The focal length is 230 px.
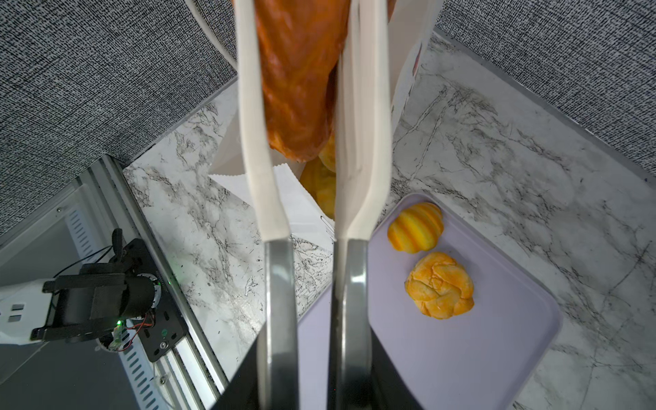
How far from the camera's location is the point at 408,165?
1.381 feet

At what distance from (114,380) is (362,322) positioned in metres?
0.536

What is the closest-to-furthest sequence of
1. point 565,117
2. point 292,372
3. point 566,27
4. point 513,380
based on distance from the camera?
point 292,372 < point 513,380 < point 566,27 < point 565,117

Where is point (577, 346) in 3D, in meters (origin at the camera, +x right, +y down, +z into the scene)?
(0.359, 0.194, 0.318)

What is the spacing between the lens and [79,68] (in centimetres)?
39.5

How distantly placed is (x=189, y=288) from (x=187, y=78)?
426 mm

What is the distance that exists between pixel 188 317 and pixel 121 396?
14.9 centimetres

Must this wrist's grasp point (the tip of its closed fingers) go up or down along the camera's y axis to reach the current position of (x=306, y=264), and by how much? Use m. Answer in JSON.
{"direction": "down", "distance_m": 0.059}

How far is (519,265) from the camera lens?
35.5 cm

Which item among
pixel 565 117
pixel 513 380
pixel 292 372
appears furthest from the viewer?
pixel 565 117

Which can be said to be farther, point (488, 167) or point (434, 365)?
point (488, 167)

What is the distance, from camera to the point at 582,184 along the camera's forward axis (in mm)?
376

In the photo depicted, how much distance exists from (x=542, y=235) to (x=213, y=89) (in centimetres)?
72.8

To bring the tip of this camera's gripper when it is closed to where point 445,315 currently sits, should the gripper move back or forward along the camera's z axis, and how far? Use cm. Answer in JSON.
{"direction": "forward", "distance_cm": 21.7}

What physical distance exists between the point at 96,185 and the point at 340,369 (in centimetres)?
65.3

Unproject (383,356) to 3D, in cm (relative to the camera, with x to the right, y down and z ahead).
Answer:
(2.0, 4.5, 6.9)

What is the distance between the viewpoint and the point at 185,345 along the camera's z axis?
1.257 ft

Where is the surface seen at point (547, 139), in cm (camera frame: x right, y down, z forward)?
(40.4, -9.4, 40.3)

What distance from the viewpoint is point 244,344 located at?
0.374 m

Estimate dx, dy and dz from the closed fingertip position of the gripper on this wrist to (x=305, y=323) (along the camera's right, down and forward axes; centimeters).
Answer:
(-1.9, 13.9, 27.3)

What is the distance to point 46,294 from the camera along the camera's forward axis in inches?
10.52

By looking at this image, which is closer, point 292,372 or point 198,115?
point 292,372

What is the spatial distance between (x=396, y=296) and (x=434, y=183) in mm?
193

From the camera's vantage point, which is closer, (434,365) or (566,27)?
(434,365)

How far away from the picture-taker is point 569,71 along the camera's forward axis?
39.4 cm

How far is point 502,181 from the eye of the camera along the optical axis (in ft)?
1.289

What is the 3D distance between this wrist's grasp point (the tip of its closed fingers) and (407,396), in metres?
0.044
